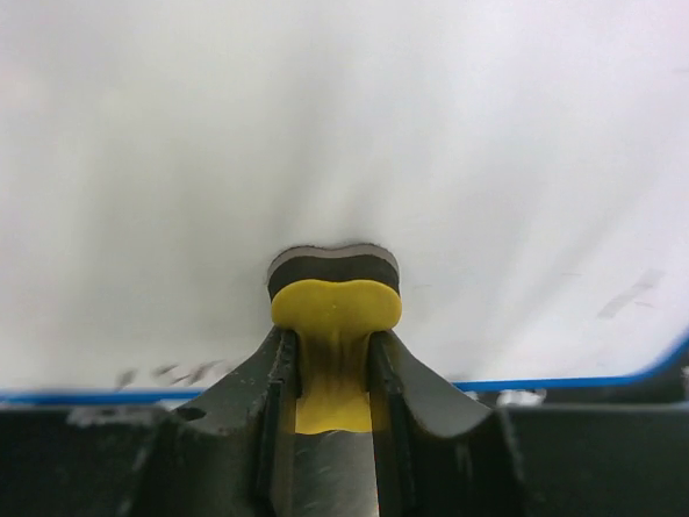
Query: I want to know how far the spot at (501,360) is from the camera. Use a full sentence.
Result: The distance between the lens and the spot at (501,360) is 18.7 centimetres.
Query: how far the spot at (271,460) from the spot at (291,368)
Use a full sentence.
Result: The segment joining the spot at (271,460) and the spot at (291,368) has a length of 2.9 centimetres.
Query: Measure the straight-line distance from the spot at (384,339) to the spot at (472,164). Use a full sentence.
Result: Taking depth into account, the spot at (384,339) and the spot at (472,164) are 5.5 centimetres apart.
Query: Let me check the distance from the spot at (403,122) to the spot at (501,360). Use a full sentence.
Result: Measured in 3D, the distance from the spot at (403,122) to the spot at (501,360) is 11.4 centimetres.
